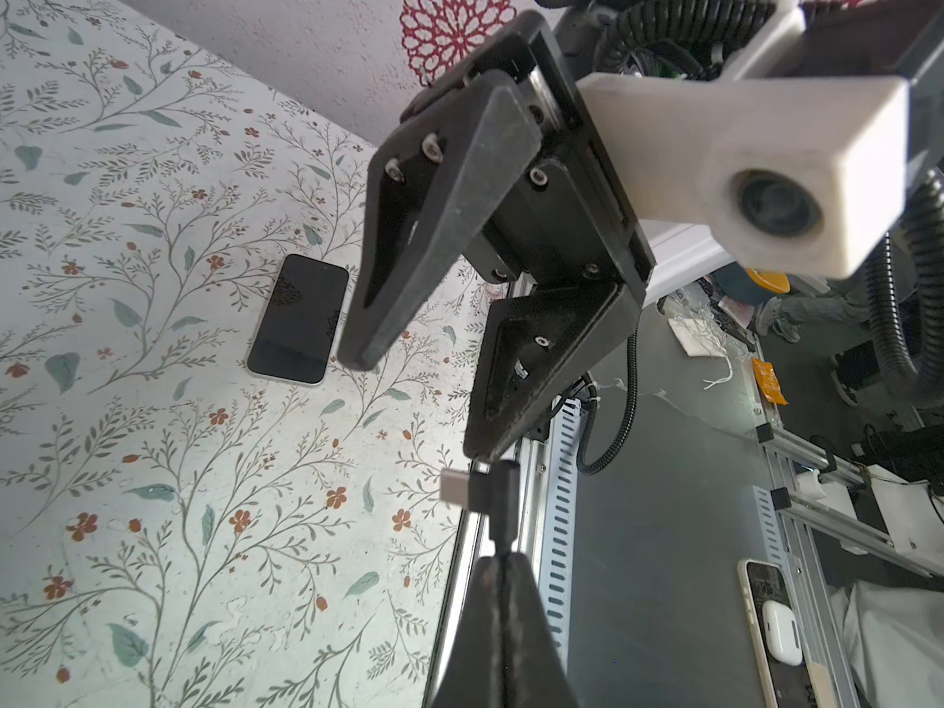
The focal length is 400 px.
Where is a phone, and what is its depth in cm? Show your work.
Location: (297, 320)
Edge pixels: (282, 379), (316, 259)
Apparent size = √((316 - 282)² + (379 - 259)²) = 125 px
Real size ≈ 13.8 cm
Distance = focal length · real size / apparent size = 400 · 13.8 / 125 = 44.2 cm
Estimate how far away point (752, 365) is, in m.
0.780
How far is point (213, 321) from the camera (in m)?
0.380
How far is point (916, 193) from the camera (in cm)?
8.8
